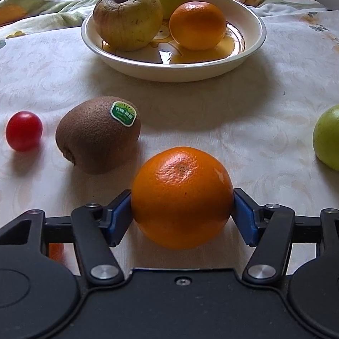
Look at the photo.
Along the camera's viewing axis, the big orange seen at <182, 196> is 4.5 inches out.
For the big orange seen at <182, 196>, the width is 2.0 inches.
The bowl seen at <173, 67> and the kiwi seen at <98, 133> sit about 3.2 inches from each other.
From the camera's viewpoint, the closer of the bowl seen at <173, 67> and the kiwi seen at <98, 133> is the kiwi.
